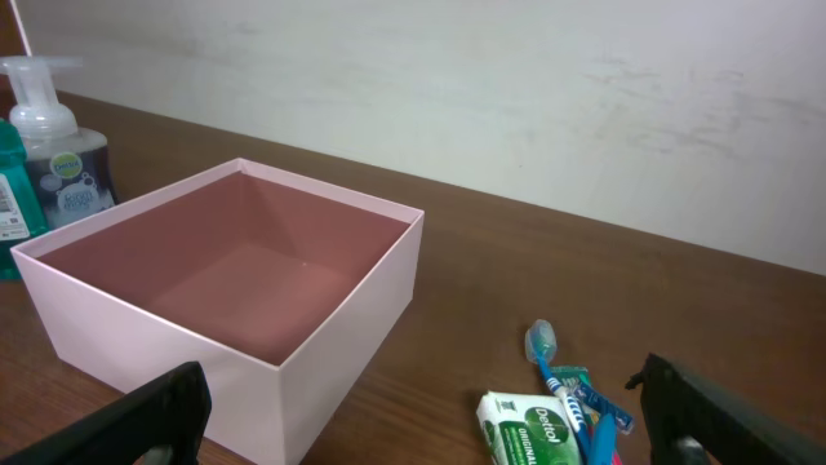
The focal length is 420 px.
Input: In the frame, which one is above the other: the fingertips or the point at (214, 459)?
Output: the fingertips
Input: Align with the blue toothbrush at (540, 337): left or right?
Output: right
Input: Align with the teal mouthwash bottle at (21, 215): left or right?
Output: left
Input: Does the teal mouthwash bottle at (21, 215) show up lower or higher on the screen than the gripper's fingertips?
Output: higher
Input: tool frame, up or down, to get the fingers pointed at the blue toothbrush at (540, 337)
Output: down
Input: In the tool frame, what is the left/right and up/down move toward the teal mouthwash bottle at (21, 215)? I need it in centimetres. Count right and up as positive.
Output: [-32.1, -5.8]
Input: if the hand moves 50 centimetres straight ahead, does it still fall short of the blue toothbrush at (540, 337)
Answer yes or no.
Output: no
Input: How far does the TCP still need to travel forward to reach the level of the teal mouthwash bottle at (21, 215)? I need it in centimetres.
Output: 24.1
